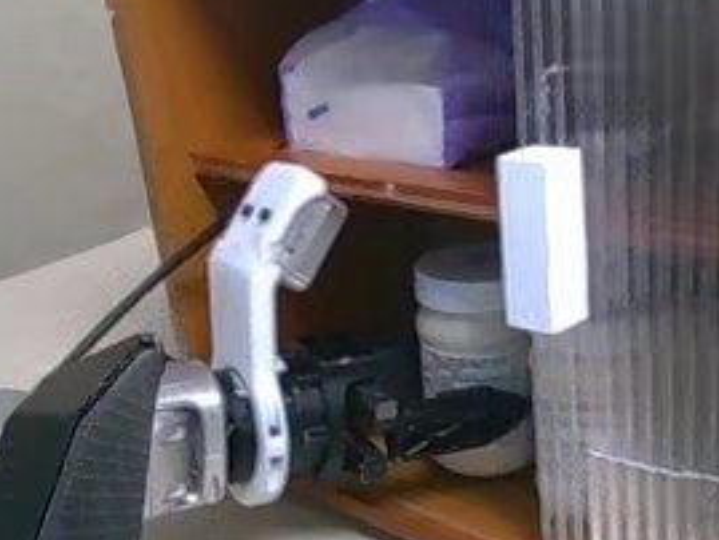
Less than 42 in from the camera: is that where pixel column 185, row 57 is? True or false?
True
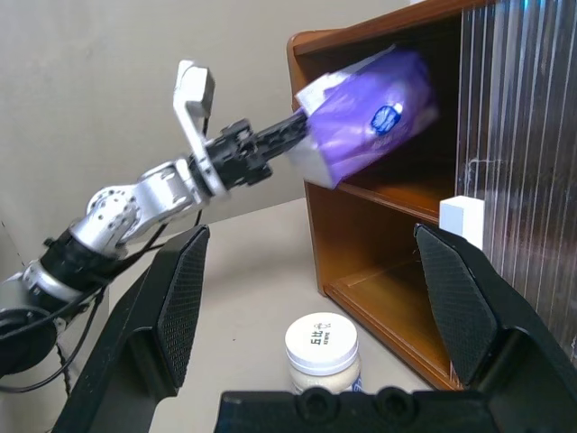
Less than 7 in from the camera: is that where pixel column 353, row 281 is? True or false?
False
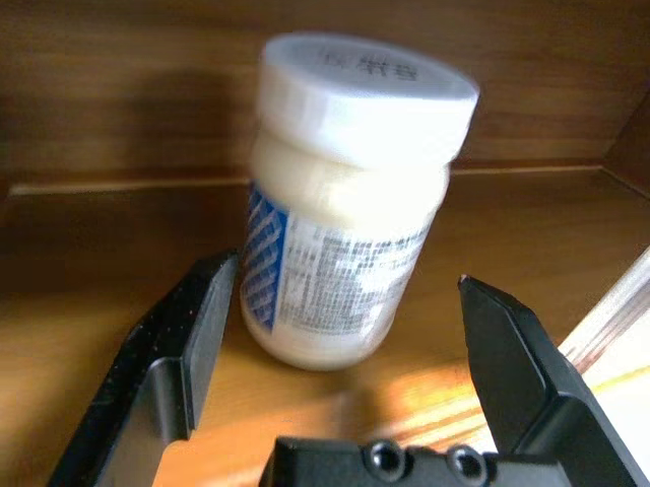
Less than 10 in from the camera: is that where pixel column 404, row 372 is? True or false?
True
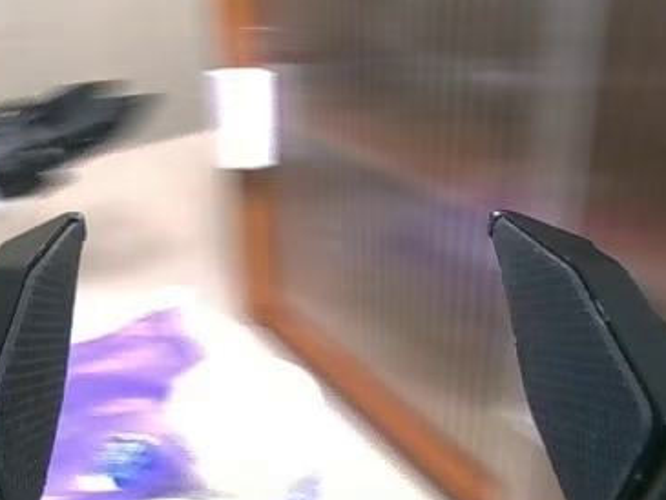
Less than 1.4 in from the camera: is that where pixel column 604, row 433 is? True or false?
False
